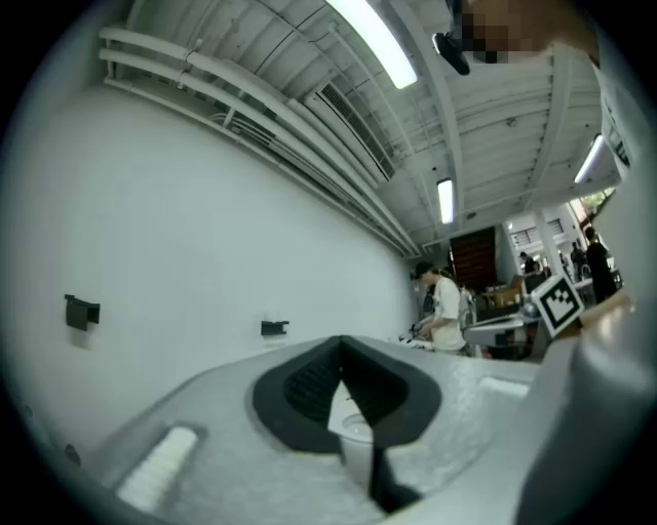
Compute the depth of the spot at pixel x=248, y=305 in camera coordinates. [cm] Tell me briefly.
106 centimetres.
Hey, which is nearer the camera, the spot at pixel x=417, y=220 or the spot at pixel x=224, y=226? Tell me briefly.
The spot at pixel x=224, y=226 is closer to the camera.
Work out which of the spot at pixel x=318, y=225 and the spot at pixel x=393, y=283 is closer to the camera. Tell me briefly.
The spot at pixel x=318, y=225.
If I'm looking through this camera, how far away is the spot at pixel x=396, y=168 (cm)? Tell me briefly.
206 centimetres.
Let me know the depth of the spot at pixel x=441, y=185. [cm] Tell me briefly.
182 centimetres.
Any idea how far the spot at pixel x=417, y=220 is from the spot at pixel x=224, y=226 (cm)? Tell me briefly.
370 centimetres or so.
